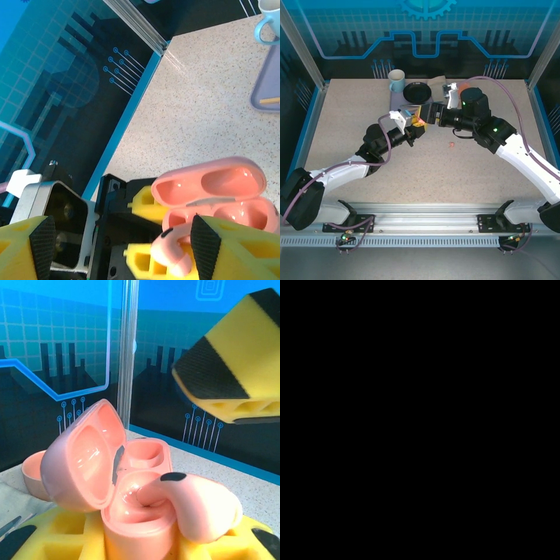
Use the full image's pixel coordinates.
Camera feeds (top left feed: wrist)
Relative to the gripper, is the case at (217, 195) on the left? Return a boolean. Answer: false
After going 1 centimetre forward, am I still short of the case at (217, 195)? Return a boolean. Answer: true
